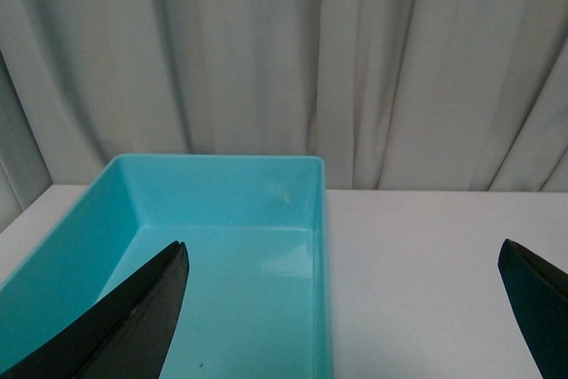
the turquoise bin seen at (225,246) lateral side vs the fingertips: Left
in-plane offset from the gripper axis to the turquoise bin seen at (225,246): 10 centimeters left, 24 centimeters down
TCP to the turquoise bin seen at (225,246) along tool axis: 27 centimeters
